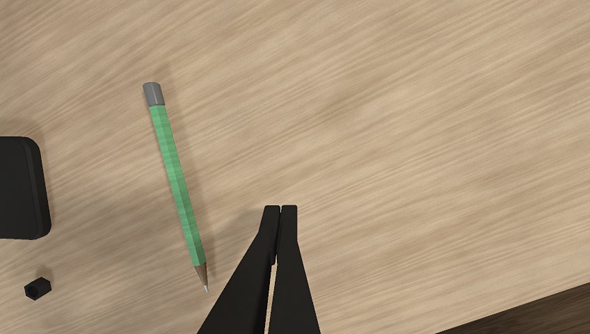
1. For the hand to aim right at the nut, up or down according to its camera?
down
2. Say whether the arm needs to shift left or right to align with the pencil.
left
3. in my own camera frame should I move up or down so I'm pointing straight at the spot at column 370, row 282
down
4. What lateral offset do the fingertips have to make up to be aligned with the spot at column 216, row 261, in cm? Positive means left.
4.8
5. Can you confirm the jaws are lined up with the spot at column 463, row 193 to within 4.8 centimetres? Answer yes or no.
No
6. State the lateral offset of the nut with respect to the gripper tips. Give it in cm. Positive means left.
17.9
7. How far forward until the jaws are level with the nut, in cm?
1.9
